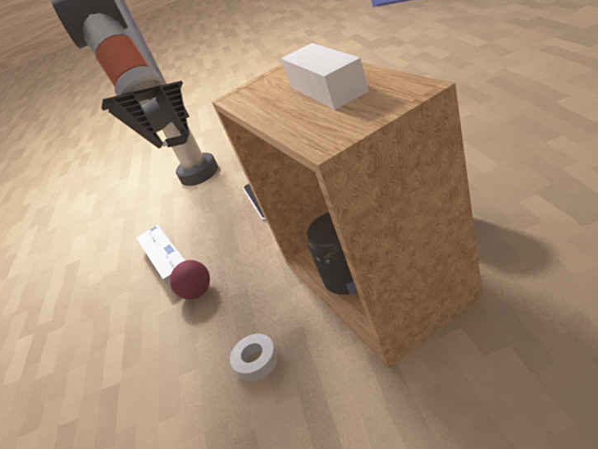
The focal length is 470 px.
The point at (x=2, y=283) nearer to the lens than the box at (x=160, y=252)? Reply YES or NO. NO.
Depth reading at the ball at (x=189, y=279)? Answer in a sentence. From the lens, the ball at (x=189, y=279) is about 75.8 centimeters away.
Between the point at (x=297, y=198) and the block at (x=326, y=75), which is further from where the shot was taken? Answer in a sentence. Looking at the block at (x=326, y=75) and the point at (x=297, y=198), the one further back is the point at (x=297, y=198).
